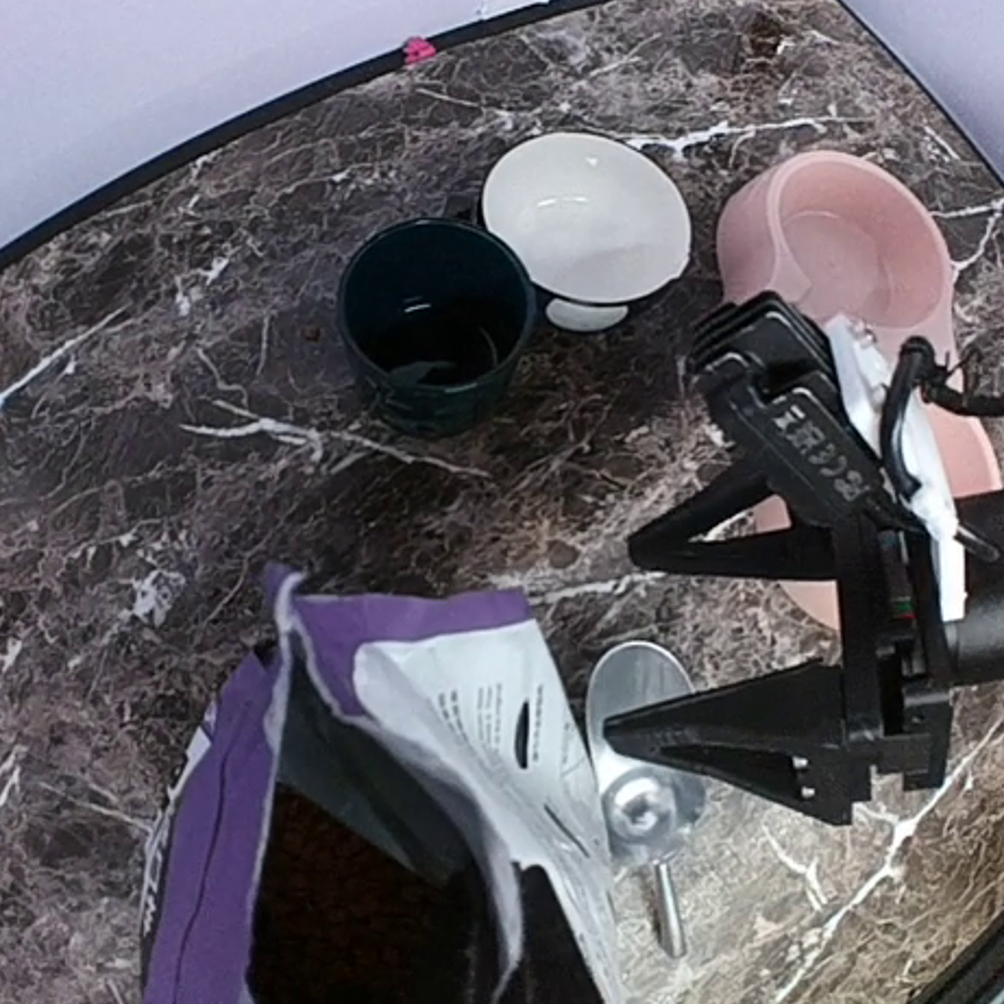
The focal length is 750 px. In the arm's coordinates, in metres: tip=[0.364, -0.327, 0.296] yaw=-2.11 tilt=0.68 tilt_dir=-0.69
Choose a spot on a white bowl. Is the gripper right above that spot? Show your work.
White bowl: pixel (586, 218)
Going straight down, the gripper lands at: (435, 747)
Error right in the picture ≈ 0.084 m
Error up in the picture ≈ 0.281 m
Picture right, in the arm's axes = (cos(yaw), sin(yaw)) = (cos(-2.11), sin(-2.11)) = (-0.513, -0.858)
Picture up, in the arm's axes = (-sin(yaw), cos(yaw)) = (0.858, -0.513)
Move = error right × picture right + error up × picture up = 0.084 × (-0.513, -0.858) + 0.281 × (0.858, -0.513) = (0.198, -0.216) m
Goal = tip + move = (0.364, -0.327) + (0.198, -0.216) = (0.562, -0.543) m
Length of the move = √(0.198² + (-0.216)²) = 0.293 m
Lined up (within 0.02 m)? 0.293 ≥ 0.02, so no
